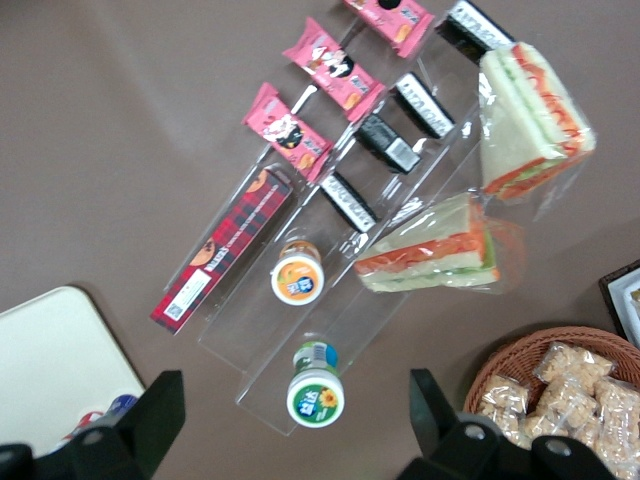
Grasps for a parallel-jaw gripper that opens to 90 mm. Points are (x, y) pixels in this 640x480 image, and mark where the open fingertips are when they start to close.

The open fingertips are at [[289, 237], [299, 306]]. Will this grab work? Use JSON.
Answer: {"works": true}

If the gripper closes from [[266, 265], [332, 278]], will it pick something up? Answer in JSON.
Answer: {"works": true}

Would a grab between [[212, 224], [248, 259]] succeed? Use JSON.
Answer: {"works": true}

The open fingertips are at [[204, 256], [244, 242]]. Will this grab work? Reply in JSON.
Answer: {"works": false, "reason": "too_narrow"}

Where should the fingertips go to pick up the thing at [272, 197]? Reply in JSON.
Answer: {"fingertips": [[204, 233], [243, 265]]}

